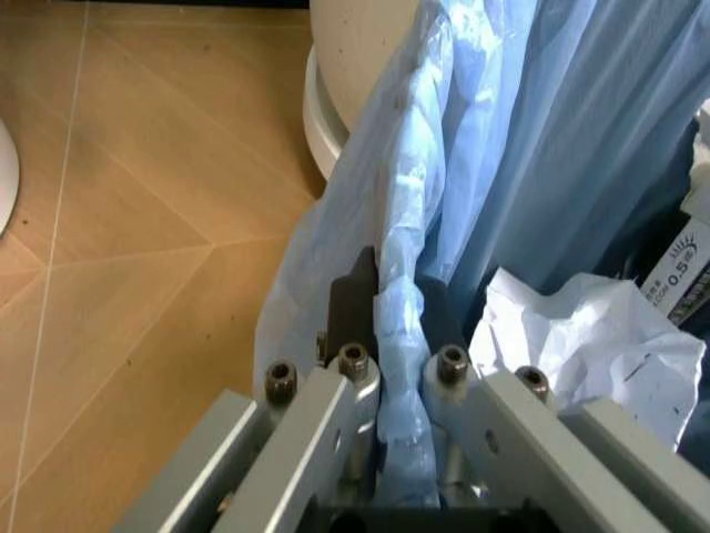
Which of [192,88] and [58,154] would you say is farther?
[192,88]

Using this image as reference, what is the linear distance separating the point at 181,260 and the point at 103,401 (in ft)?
0.502

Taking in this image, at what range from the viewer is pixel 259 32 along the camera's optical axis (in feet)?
2.324

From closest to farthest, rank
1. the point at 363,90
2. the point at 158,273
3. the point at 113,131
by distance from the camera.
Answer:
the point at 363,90
the point at 158,273
the point at 113,131

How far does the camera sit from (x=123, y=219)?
1.594 ft

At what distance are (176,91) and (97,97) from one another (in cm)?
11.7

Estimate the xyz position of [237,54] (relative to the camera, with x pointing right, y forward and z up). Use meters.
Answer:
(-0.213, 0.671, 0.298)

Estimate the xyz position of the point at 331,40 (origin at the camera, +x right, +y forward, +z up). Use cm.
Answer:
(-2.2, 39.5, 18.7)

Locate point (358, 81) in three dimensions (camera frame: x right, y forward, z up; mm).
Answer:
(8, 385, 149)

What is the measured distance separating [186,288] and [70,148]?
9.88 inches

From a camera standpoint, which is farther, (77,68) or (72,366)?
(77,68)

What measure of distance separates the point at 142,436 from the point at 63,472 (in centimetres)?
7.2

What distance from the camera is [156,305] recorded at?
1.465 ft

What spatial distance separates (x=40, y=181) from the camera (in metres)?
0.485

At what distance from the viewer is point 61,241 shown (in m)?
0.456

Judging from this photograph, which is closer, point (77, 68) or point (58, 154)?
point (58, 154)

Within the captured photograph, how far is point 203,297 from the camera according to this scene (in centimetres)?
46.3

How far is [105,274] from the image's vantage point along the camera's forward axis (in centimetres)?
45.0

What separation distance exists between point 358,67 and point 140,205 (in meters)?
0.341

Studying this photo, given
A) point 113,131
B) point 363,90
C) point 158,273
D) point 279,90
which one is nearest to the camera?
point 363,90

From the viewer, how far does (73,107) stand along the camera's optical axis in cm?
54.9

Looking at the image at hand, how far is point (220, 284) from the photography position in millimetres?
475

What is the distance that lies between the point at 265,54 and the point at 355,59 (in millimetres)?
382
